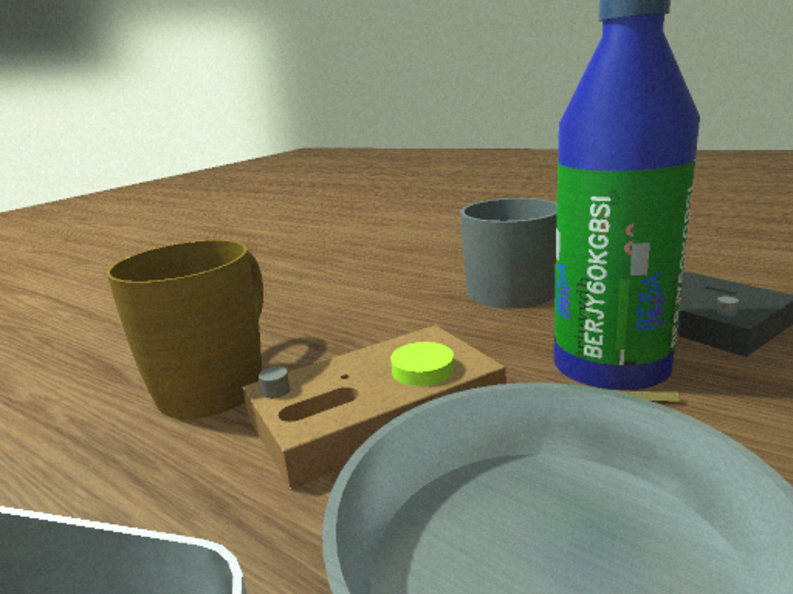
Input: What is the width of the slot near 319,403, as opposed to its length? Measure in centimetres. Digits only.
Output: 1.5
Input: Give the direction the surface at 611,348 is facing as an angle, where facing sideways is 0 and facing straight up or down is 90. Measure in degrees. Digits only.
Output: 0
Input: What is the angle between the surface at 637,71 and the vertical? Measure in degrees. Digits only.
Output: 26
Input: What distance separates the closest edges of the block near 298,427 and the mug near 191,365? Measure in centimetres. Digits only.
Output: 1.4
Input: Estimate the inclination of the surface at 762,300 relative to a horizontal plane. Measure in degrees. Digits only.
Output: 0
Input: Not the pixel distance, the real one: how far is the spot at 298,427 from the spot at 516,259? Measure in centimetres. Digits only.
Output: 20.3
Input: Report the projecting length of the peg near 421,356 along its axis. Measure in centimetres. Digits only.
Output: 0.8
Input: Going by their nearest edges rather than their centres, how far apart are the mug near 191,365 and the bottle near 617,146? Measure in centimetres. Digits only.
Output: 16.5
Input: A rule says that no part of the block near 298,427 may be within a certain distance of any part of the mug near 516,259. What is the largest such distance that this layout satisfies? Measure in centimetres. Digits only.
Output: 7.9
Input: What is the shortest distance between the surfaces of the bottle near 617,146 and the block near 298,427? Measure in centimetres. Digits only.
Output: 4.2
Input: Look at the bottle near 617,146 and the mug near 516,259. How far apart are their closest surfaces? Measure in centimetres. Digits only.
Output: 5.5
